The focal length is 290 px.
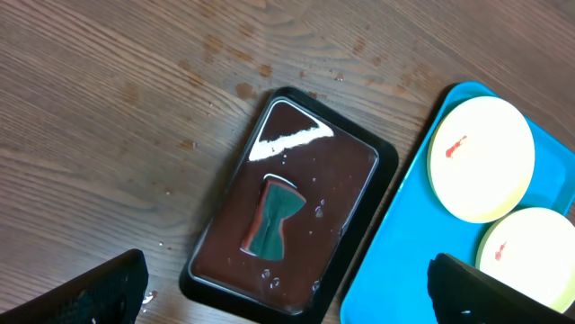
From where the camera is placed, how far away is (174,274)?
359 millimetres

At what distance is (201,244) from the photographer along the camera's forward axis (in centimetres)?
35.8

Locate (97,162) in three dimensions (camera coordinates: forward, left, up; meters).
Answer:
(0.329, 0.218, 0.000)

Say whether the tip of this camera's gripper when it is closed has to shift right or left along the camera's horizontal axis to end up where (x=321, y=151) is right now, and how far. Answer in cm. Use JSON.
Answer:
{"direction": "right", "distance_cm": 4.4}

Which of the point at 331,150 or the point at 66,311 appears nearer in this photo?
the point at 66,311

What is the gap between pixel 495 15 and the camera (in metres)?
0.438

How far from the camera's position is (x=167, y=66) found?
33.9 centimetres

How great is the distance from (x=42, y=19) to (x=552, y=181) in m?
0.749

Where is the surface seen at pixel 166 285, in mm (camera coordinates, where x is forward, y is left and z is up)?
(357, 151, -151)

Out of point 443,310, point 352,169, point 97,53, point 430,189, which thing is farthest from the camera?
point 430,189

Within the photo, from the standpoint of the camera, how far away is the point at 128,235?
34.3 centimetres

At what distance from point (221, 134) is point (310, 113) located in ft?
0.380

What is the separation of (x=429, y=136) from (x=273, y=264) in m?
0.281

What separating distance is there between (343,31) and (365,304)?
1.257 ft

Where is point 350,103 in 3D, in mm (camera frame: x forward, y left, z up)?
(395, -84, 79)

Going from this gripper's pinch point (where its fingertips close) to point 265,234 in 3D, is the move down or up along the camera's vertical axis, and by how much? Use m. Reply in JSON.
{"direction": "down", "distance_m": 0.059}

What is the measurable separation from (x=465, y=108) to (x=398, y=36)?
0.474ft

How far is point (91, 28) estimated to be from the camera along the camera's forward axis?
1.042ft

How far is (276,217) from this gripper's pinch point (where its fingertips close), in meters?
0.287

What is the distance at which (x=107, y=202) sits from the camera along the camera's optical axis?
1.099 ft

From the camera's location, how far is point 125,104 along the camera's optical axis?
0.331m

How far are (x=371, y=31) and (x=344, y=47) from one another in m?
0.046

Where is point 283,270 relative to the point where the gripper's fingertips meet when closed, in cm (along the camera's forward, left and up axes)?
(29.2, 0.6, -10.9)

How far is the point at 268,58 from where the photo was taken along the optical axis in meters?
0.365

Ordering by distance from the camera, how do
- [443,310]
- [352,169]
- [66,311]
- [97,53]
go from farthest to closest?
[352,169] → [97,53] → [443,310] → [66,311]

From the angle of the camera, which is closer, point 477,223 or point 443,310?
point 443,310

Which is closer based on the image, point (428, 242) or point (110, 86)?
point (110, 86)
